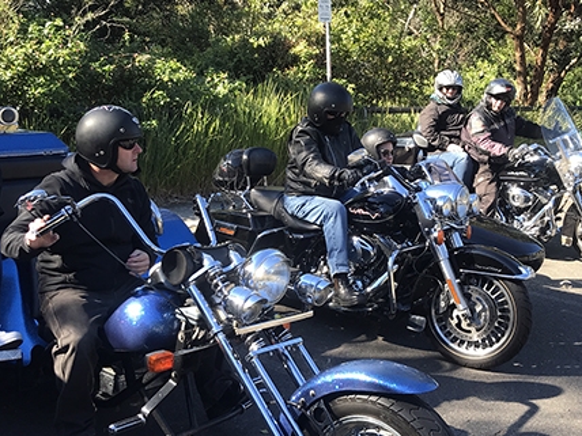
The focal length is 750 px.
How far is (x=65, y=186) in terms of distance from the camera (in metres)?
3.32

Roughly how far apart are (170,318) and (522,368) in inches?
96.0

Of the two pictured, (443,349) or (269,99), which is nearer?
(443,349)

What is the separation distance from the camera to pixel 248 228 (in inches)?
209

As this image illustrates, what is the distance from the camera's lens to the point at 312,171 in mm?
4854

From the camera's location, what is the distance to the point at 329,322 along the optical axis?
534 cm

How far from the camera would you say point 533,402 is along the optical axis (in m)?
3.97

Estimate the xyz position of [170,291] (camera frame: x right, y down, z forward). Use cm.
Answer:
(-49, 30, 305)

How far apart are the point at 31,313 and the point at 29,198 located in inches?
45.8

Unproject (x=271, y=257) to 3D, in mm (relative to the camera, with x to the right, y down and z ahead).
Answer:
(-73, 147, 2773)

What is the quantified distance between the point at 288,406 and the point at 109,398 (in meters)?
0.83

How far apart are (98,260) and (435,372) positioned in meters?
2.13

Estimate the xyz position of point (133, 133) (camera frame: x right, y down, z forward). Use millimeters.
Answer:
(-665, -357, 3180)

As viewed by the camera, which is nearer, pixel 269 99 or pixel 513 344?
pixel 513 344

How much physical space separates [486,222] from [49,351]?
3054mm

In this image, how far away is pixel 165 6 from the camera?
16034 mm

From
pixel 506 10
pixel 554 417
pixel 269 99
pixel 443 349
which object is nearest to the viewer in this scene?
pixel 554 417

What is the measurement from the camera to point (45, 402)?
3.97 metres

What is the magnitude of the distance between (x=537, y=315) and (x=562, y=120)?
2315 mm

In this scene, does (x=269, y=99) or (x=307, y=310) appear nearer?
(x=307, y=310)

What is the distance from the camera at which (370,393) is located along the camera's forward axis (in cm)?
267

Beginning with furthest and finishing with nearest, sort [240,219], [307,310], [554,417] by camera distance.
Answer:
[240,219] > [554,417] > [307,310]

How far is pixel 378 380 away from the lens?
8.68 feet
